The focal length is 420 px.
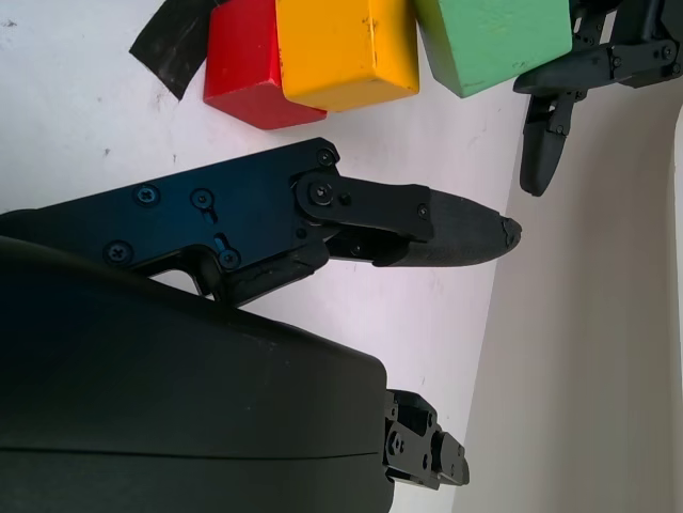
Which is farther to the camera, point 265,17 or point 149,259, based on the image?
point 265,17

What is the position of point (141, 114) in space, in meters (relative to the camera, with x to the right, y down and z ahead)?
(-0.095, -0.065, 0.189)

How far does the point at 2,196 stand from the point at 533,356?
697 millimetres

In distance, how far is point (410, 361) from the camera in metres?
0.446

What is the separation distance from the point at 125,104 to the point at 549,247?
2.376ft

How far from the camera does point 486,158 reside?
2.215ft

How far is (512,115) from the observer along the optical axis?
2.716ft

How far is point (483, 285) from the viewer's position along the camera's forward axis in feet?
2.279

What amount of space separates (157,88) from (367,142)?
200mm

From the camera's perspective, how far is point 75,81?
0.165m

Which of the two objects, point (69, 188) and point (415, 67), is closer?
point (69, 188)

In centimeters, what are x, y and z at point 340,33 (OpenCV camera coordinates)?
(-0.4, -9.3, 17.4)

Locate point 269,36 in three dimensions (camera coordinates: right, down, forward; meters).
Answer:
(-0.037, -0.101, 0.191)

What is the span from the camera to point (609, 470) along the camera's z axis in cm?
57.8

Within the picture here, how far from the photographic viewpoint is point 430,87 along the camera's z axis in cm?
47.5

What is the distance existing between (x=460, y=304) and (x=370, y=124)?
1.036 ft

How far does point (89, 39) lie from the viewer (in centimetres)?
16.9

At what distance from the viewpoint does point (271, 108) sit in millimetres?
219

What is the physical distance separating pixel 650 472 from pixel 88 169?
721 mm

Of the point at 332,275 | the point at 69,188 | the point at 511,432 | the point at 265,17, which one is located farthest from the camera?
the point at 511,432

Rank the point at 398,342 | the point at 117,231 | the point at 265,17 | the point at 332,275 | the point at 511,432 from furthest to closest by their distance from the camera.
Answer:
the point at 511,432
the point at 398,342
the point at 332,275
the point at 265,17
the point at 117,231

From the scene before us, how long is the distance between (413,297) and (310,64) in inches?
11.99

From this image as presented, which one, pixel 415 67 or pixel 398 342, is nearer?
pixel 415 67
